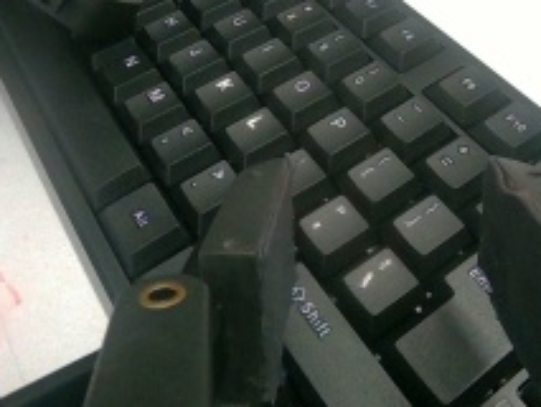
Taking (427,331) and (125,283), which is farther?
(125,283)

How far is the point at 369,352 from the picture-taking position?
121mm

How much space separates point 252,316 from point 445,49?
129 mm

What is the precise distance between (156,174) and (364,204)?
6.0 cm

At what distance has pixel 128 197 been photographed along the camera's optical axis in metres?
0.152

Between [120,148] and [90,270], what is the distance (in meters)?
0.035

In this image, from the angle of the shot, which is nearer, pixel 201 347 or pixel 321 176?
pixel 201 347

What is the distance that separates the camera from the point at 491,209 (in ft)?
0.301

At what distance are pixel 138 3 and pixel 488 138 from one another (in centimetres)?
12.1

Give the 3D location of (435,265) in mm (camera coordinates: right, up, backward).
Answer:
(40, -15, -131)

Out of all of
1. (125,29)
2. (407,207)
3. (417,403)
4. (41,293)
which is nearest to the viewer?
(417,403)

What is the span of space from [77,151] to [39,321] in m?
0.047

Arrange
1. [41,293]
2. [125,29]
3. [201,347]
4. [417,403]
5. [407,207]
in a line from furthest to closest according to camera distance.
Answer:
1. [125,29]
2. [41,293]
3. [407,207]
4. [417,403]
5. [201,347]

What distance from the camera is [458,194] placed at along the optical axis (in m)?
0.138

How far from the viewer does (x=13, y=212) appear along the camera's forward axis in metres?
0.177

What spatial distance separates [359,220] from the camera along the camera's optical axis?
0.451 feet

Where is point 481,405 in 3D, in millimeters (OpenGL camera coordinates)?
(45, -43, -115)

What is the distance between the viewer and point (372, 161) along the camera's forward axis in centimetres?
14.6

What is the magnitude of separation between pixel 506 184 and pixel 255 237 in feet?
0.140

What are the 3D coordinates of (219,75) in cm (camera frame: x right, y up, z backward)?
(-1.5, 4.1, -17.5)

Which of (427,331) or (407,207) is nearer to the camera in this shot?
(427,331)

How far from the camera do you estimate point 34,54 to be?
0.191 meters

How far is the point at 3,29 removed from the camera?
20.1 centimetres
